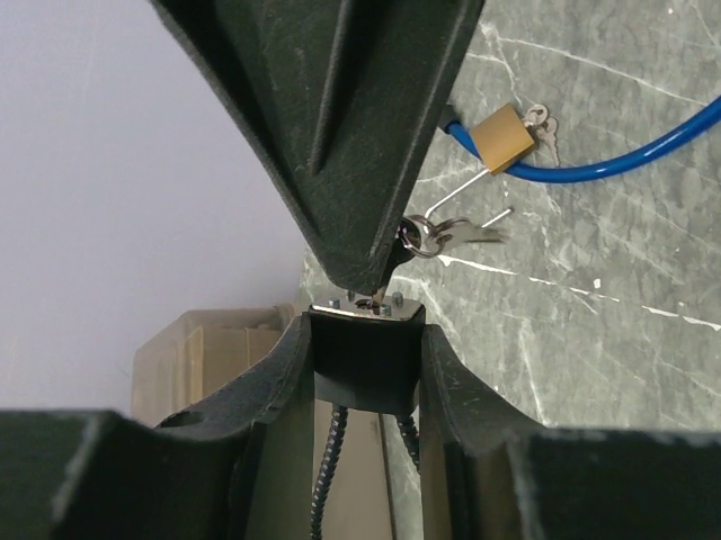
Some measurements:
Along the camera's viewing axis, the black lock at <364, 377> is 142 mm out.
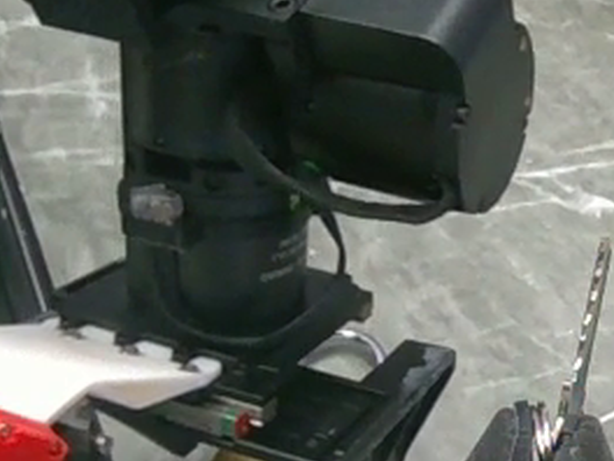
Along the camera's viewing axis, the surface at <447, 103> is 262 mm out.
